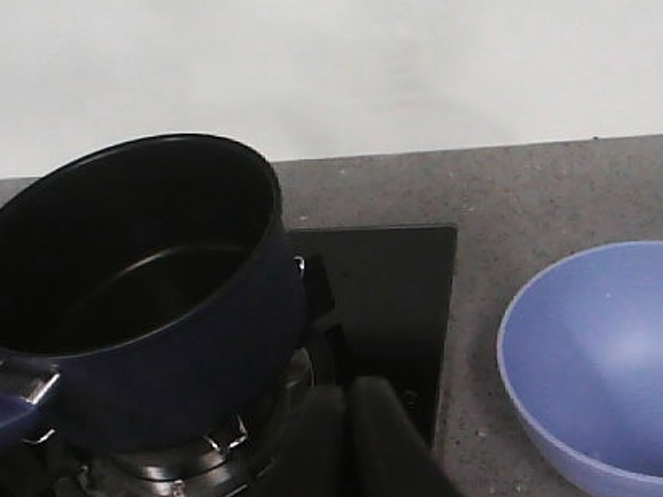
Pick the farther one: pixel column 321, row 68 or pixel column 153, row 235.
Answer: Pixel column 321, row 68.
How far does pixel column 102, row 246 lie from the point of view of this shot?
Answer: Roughly 19.1 inches.
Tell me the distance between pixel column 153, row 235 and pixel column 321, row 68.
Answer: Roughly 8.0 inches.
